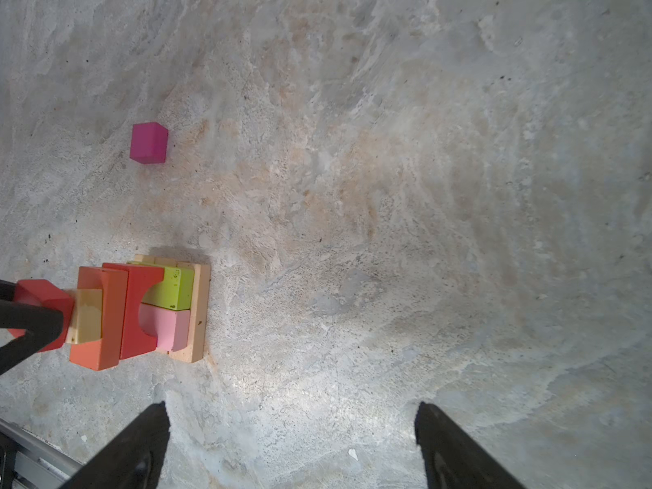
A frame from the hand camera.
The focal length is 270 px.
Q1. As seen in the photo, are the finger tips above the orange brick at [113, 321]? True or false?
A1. False.

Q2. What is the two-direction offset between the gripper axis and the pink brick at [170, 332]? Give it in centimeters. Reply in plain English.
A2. To line the gripper up with the pink brick at [170, 332] in its own frame, it should move 8.9 cm left and 5.1 cm down.

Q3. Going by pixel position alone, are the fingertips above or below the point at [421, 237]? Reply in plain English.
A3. In the image, the fingertips are below the point at [421, 237].

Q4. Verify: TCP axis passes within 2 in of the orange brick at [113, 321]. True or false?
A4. False.

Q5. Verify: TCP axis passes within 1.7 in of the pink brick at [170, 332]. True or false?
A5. False.

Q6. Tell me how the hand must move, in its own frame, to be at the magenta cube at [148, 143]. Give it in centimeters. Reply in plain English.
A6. The fingertips will meet the magenta cube at [148, 143] after a gripper-frame move of 12.5 cm left, 6.7 cm up and 20.7 cm forward.

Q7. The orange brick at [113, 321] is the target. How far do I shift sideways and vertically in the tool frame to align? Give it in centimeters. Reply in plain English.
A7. The sideways and vertical offset from the gripper's axis to the orange brick at [113, 321] is 11.4 cm left and 2.5 cm down.

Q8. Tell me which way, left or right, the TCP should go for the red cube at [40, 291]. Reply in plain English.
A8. From the hand's current position, the red cube at [40, 291] is to the left.

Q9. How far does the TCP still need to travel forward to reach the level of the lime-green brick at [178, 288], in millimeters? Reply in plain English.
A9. To be level with the lime-green brick at [178, 288], the gripper must still advance 119 mm.

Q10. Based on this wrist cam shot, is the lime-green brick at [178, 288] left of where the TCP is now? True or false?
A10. True.

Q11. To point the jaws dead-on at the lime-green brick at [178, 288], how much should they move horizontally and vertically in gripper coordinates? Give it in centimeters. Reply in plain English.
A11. The in-plane displacement from the gripper axis to the lime-green brick at [178, 288] amounts to 8.3 cm left and 2.2 cm down.

